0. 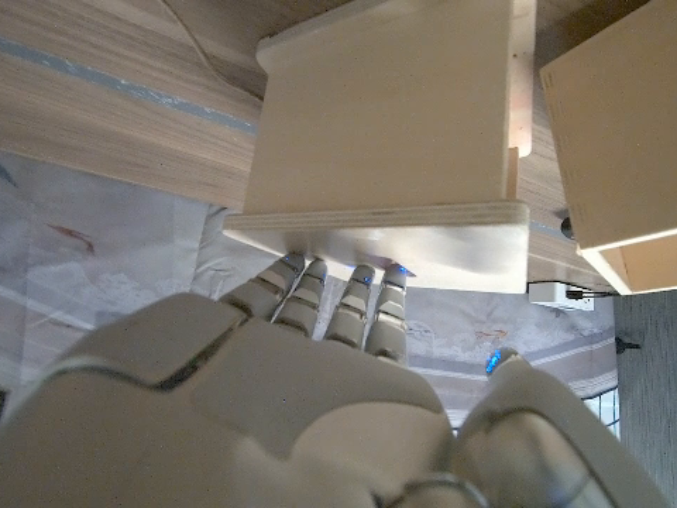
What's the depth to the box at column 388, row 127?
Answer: 11.6 cm.
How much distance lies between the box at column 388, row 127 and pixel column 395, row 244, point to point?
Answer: 4.0 cm.
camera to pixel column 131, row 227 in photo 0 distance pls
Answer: 47.5 cm.
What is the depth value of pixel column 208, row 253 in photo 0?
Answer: 50.3 cm.
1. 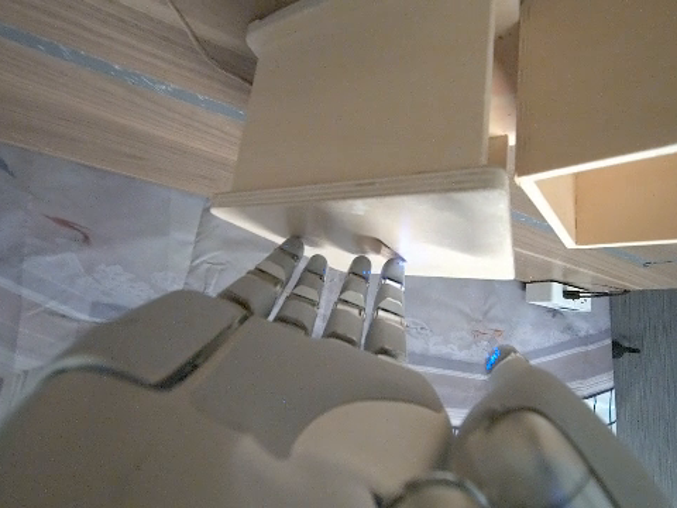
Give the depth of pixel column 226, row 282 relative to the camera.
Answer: 49.9 cm.
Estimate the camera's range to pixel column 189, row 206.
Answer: 50.1 cm.
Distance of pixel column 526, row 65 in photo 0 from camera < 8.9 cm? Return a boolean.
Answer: False
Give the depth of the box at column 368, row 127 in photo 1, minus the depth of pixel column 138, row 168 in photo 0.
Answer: -22.9 cm.
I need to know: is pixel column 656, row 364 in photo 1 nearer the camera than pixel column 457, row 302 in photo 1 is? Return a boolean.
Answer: False
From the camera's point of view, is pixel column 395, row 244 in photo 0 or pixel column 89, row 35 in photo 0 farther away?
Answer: Pixel column 89, row 35 in photo 0.
